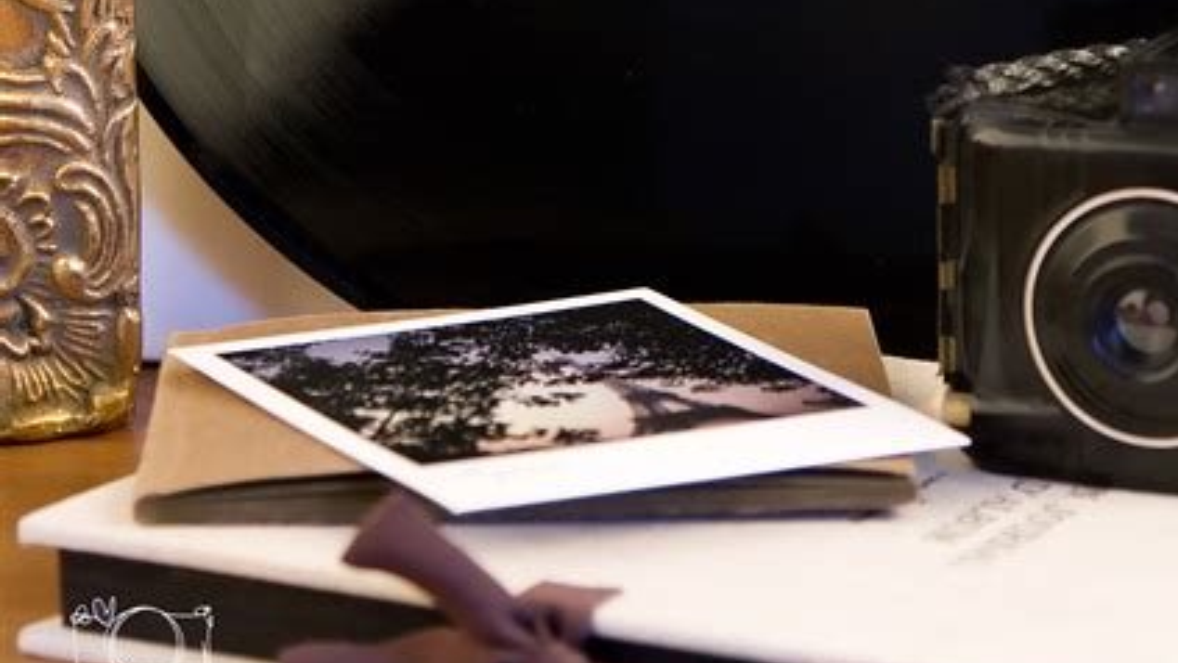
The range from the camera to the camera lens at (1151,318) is 629 millimetres.
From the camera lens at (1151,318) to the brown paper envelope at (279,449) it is 146 millimetres.
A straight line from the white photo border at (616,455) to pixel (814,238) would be 138 millimetres long.
